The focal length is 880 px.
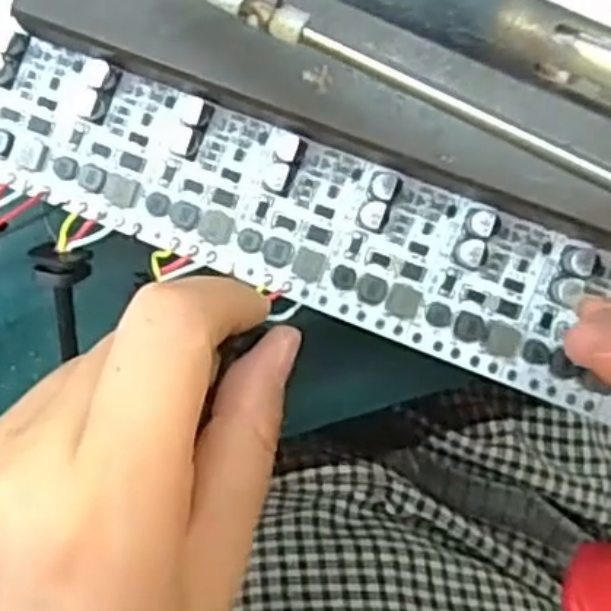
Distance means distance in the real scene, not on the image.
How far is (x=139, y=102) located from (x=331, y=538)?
0.19 m

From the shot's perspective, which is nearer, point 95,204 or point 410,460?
point 95,204

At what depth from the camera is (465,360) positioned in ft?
0.70

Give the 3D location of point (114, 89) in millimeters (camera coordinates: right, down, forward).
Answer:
(-46, -52, 203)

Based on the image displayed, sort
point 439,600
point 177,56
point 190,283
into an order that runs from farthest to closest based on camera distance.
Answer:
point 439,600
point 177,56
point 190,283

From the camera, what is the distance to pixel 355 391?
0.26 m

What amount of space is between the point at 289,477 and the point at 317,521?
0.02 m

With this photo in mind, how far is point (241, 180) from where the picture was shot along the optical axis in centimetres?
20.7

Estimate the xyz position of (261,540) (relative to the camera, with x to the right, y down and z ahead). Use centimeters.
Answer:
(-1.6, 8.5, 32.5)

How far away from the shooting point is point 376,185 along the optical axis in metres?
0.21

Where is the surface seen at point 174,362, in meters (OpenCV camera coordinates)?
(-0.024, 0.010, 0.160)

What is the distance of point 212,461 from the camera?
19.2 centimetres

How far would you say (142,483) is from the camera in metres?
0.16

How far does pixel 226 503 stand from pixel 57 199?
8.2cm

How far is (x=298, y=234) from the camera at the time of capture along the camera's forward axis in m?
0.21

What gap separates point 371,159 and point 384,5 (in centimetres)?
6.9

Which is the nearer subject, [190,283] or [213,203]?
[190,283]

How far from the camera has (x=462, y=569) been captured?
34.1 centimetres

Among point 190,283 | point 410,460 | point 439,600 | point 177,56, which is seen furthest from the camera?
point 410,460

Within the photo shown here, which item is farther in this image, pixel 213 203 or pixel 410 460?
pixel 410 460

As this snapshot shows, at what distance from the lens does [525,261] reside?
211mm

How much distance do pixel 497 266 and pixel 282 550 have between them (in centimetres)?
15.7

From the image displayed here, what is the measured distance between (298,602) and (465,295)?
148 mm
